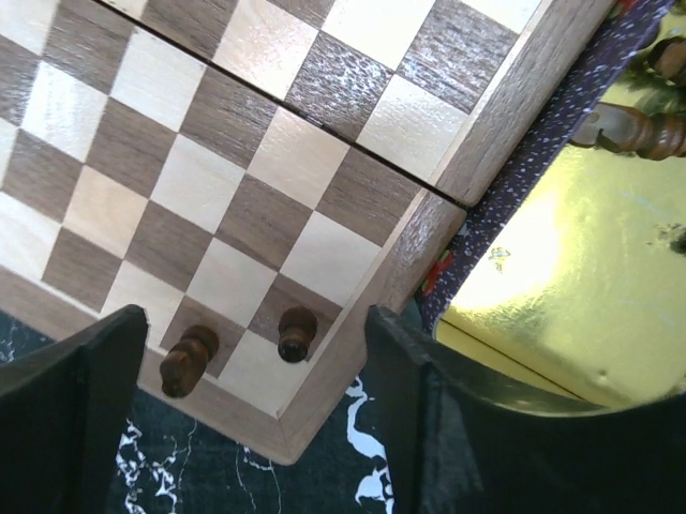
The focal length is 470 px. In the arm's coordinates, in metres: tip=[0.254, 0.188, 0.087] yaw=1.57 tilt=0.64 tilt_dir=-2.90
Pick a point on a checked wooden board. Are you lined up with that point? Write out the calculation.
Checked wooden board: at (104, 160)
Spot straight below the gripper: (276, 276)
Error right in the picture ~ -0.070 m
Error up in the picture ~ 0.048 m
Picture right, in the arm's axes = (cos(yaw), sin(yaw)) = (cos(1.57), sin(1.57)) = (0.001, 1.000)
Picture up, in the arm's axes = (-sin(yaw), cos(yaw)) = (-1.000, 0.001)
Move = error right * picture right + error up * picture up = -0.070 * (0.001, 1.000) + 0.048 * (-1.000, 0.001) = (-0.048, -0.070) m
New position = tip + move = (0.254, 0.188) + (-0.048, -0.070) = (0.206, 0.118) m
Distance to move = sqrt((-0.048)**2 + (-0.070)**2) = 0.085 m
Lined up (within 0.02 m)? 0.085 >= 0.02, so no
